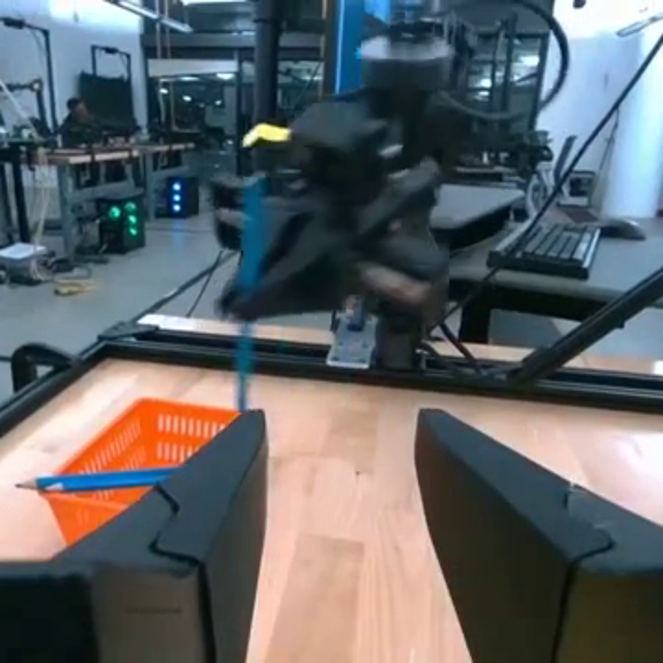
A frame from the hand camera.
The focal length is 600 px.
<question>Which side should I shove the blue pen at x=129, y=477 from, left or right, so it slides out of the frame across the more distant side edge?</question>
<answer>Left</answer>
<question>After a vertical cut through the gripper's center, which piece, left or right, should I keep to get rid of the blue pen at x=129, y=477?</question>
<answer>Right</answer>
